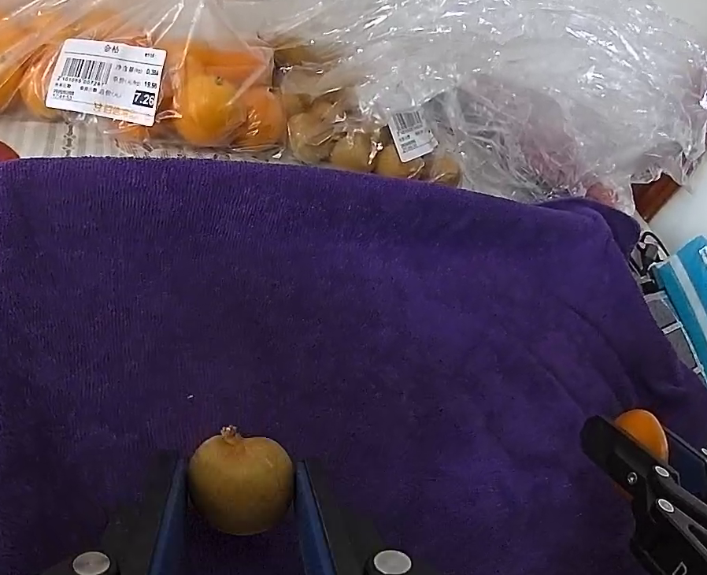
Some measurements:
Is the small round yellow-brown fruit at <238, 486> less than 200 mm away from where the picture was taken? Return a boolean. true
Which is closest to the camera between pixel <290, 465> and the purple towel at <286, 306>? pixel <290, 465>
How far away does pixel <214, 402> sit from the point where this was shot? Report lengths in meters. 0.139 m
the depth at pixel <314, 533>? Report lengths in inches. 3.2 in
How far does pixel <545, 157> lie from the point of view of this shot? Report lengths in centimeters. 29.7 cm
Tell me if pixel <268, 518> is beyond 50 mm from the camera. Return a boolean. true
